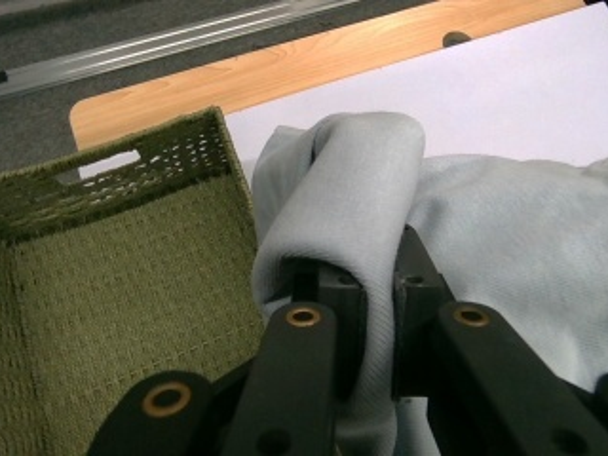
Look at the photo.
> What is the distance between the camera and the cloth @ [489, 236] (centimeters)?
Around 15.5 cm.
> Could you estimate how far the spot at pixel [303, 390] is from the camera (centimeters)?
Around 5.5 cm.
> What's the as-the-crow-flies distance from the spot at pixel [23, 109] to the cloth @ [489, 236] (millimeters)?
Around 1434 mm.
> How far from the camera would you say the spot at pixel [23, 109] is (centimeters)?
Around 122.7 cm.
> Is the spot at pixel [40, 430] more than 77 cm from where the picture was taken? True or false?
False.
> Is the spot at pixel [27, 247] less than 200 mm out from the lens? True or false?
False.
